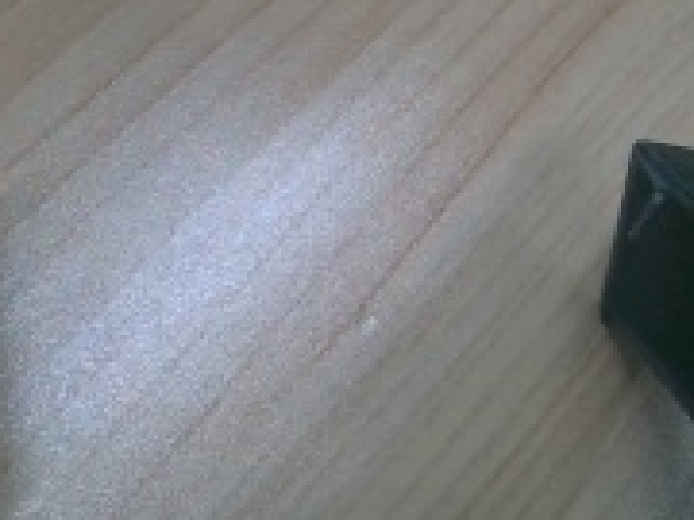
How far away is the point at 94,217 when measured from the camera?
0.104 metres

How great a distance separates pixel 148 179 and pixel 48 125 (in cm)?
1.6

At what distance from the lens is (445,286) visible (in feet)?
0.353

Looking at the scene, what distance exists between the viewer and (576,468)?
0.102m

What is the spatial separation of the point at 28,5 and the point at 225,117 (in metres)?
0.034

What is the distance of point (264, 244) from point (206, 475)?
0.029 metres

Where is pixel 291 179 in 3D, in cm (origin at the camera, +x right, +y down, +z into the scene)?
(-0.8, -1.1, 11.0)

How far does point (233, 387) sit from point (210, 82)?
42 millimetres

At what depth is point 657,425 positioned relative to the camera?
10.6cm

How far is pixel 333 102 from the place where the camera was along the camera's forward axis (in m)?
0.115

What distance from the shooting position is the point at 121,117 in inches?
4.30

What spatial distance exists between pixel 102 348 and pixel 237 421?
0.018m

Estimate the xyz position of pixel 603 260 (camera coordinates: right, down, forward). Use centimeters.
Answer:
(3.2, 0.0, 11.2)

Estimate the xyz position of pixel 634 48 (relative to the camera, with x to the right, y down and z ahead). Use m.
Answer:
(0.041, -0.031, 0.125)

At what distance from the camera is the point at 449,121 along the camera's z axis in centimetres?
11.6

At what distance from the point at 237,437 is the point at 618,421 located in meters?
0.045

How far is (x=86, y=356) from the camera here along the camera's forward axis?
9.8 centimetres

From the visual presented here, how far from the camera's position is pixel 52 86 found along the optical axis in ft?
0.359
